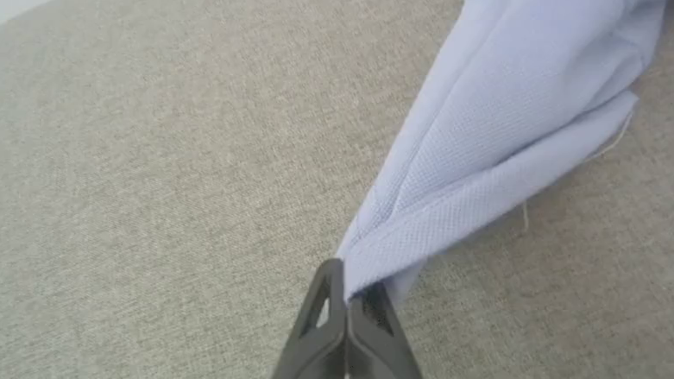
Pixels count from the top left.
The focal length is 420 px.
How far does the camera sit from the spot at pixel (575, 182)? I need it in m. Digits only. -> 0.142
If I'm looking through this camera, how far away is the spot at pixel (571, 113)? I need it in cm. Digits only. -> 12.5
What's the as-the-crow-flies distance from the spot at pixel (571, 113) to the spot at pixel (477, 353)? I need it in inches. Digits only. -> 3.1
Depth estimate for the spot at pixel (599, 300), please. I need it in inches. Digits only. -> 4.9
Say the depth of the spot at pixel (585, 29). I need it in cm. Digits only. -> 12.8
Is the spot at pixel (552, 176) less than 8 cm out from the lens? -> no
